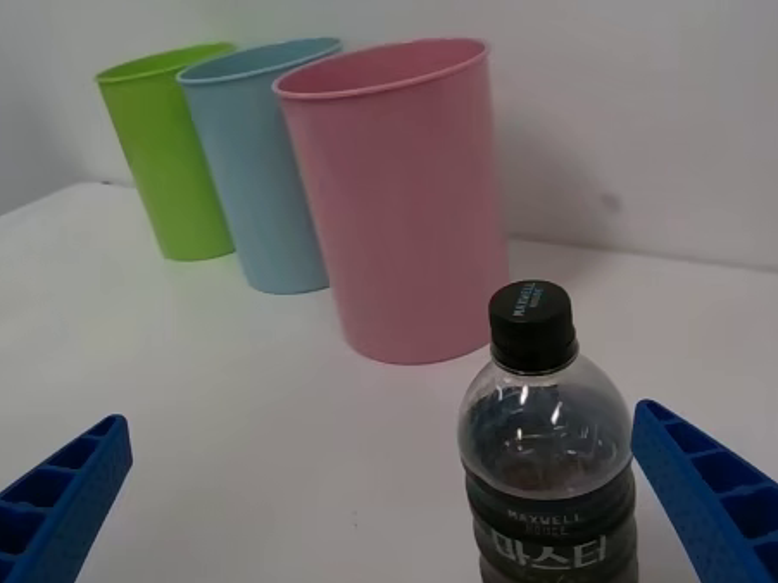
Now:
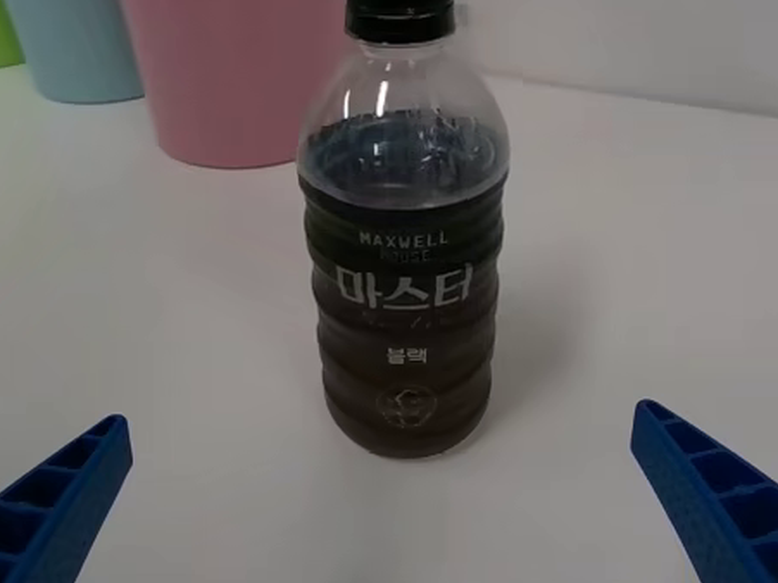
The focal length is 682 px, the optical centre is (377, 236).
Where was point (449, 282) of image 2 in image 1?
[586, 550]
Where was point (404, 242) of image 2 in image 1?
[544, 520]
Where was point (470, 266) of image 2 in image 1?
[603, 536]
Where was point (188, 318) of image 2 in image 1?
[372, 521]
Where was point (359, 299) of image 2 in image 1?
[511, 556]
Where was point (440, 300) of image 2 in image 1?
[580, 563]
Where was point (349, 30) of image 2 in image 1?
[494, 355]
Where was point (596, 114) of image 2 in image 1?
[755, 299]
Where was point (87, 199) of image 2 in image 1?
[288, 394]
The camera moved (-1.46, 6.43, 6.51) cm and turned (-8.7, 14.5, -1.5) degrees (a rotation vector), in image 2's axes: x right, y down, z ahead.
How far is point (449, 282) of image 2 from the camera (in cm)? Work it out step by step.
Match in image 1: (586, 550)
Lens distortion: small
Without the rotation = (586, 550) rotated by (8.7, -14.5, 1.5) degrees = (395, 424)
Shift in y = 424 - 282 = 142 px
Pixels from centre = 424 - 236 = 188 px
Depth = (focal length * move down - pixels from centre * move ahead) / shift = (682 * 6.43 - 188 * 6.51) / 142 = (4385.26 - 1223.88) / 142 = 3161.38 / 142 = 22.3 cm
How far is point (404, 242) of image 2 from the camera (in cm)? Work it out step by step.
Match in image 1: (544, 520)
Lens distortion: small
Without the rotation = (544, 520) rotated by (8.7, -14.5, 1.5) degrees = (359, 400)
Shift in y = 400 - 242 = 158 px
Pixels from centre = 400 - 236 = 164 px
Depth = (focal length * move down - pixels from centre * move ahead) / shift = (682 * 6.43 - 164 * 6.51) / 158 = (4385.26 - 1067.64) / 158 = 3317.62 / 158 = 21.0 cm
